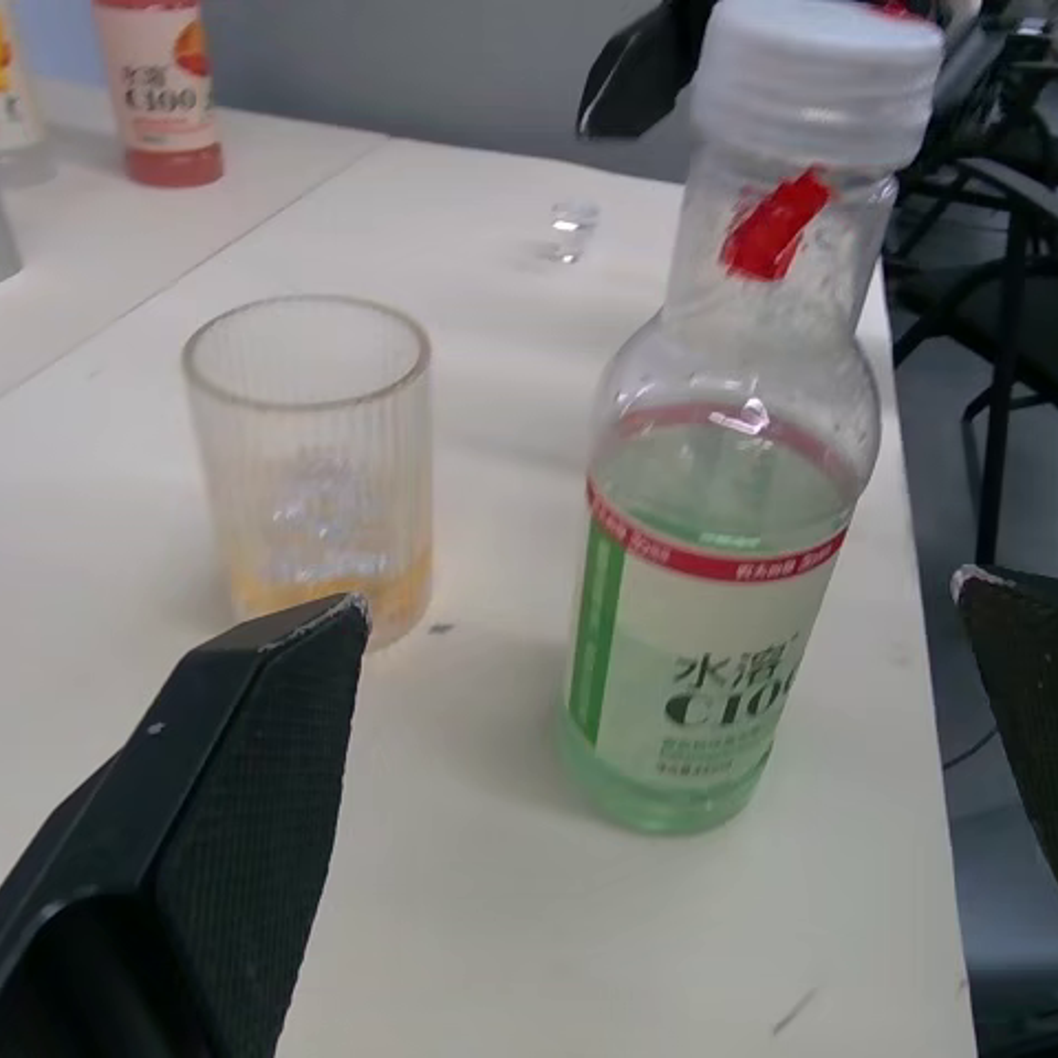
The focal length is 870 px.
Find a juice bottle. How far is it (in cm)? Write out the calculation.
Position in the image: (155, 38)
Endpoints: (113, 99), (208, 81)
Span in the image = √((208 − 113)² + (99 − 81)²) = 97 px
Real span ≈ 5.9 cm
Depth = focal length × real span / span in the image = 870 × 5.9 / 97 = 52.9 cm
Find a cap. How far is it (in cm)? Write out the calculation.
Position in the image: (801, 78)
Endpoints: (702, 61), (931, 97)
Span in the image = √((931 − 702)² + (97 − 61)²) = 232 px
Real span ≈ 3.8 cm
Depth = focal length × real span / span in the image = 870 × 3.8 / 232 = 14.2 cm
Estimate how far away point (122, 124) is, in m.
0.553
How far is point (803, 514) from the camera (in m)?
0.181
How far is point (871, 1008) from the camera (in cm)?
20.6
